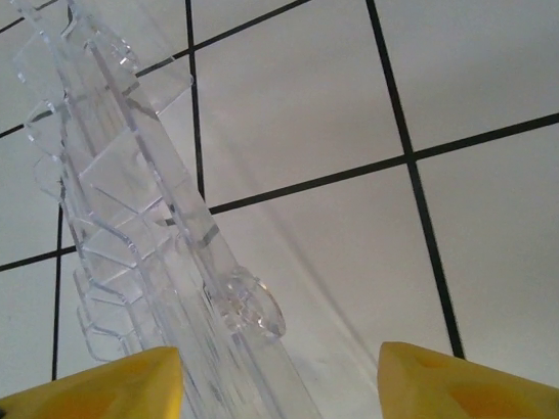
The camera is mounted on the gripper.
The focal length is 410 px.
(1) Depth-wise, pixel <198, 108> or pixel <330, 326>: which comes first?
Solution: pixel <330, 326>
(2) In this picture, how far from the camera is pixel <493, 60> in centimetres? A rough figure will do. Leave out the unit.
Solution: 16
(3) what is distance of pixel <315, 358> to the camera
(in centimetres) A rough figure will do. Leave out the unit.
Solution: 16
